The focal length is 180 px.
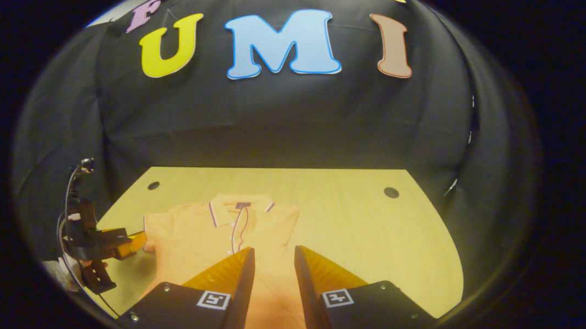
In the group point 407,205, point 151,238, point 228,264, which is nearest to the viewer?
point 228,264

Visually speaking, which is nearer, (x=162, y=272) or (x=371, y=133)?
(x=162, y=272)

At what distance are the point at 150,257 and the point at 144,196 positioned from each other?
318 mm

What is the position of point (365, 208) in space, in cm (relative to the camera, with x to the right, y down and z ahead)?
(20.4, 13.4, 44.5)

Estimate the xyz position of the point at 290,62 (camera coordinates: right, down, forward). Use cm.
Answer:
(0.3, -35.7, 45.6)

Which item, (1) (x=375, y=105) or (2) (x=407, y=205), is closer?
(2) (x=407, y=205)

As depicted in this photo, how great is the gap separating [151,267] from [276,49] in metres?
0.754

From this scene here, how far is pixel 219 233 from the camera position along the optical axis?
13.90 inches

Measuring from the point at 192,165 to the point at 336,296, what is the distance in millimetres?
748

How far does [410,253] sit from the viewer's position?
28.8 cm

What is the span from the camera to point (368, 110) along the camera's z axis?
1.706 feet

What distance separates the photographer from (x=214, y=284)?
7.4 cm

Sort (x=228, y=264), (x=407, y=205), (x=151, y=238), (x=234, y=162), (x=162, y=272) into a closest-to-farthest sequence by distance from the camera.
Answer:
(x=228, y=264)
(x=162, y=272)
(x=151, y=238)
(x=407, y=205)
(x=234, y=162)

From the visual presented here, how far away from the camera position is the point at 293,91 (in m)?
0.504

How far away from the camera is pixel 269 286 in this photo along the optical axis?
243 mm

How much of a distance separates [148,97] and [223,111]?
37.2 cm

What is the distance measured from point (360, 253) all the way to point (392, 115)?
0.499 meters

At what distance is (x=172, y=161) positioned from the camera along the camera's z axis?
0.646 metres

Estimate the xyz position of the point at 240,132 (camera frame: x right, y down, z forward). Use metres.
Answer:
(-0.180, -0.130, 0.578)

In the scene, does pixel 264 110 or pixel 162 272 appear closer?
pixel 162 272

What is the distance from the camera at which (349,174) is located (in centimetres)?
60.7

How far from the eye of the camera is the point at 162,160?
2.110 feet

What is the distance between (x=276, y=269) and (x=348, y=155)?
1.590ft
